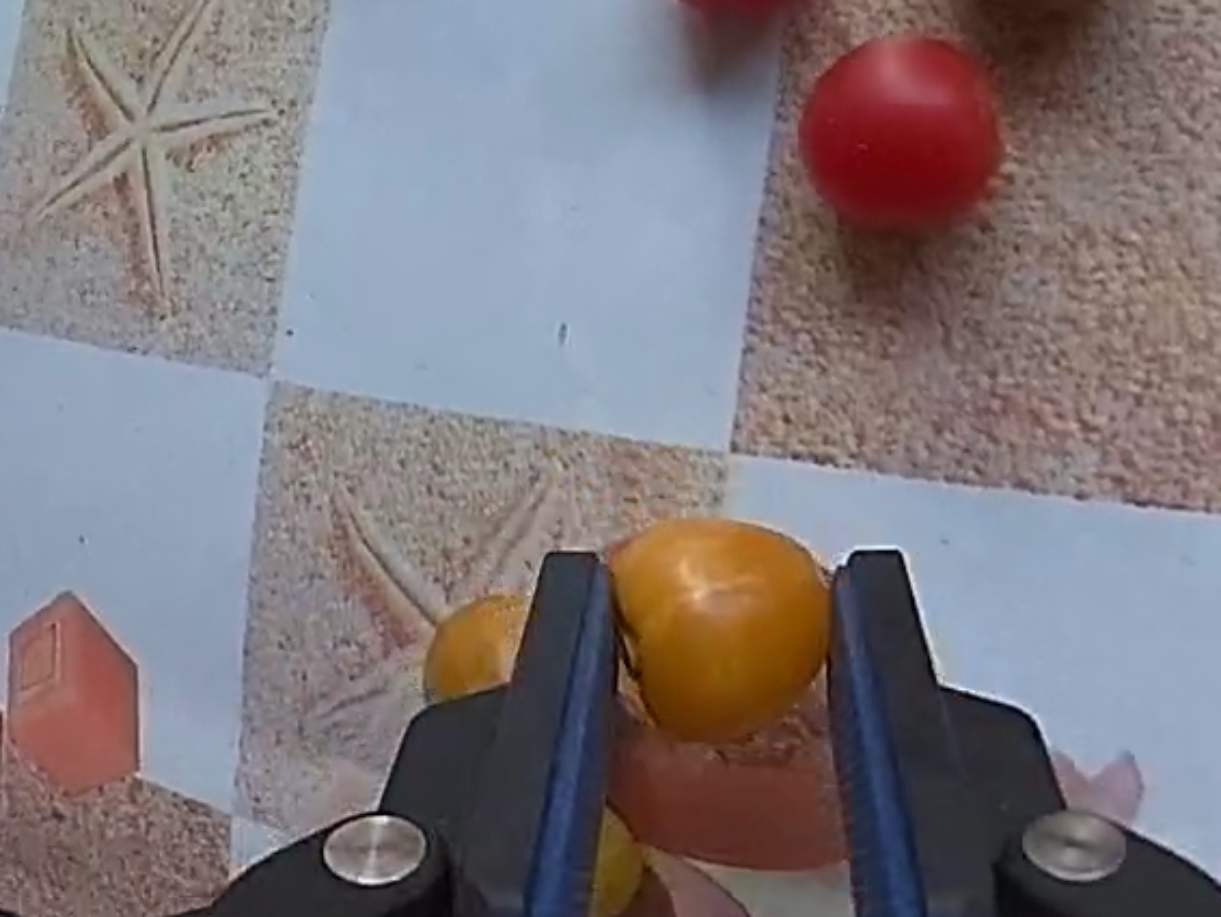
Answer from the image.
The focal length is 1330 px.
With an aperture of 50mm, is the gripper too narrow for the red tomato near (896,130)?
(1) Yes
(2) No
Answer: 2
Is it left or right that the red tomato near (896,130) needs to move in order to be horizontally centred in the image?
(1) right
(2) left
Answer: 2
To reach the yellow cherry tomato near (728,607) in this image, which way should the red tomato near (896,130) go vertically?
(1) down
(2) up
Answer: 1
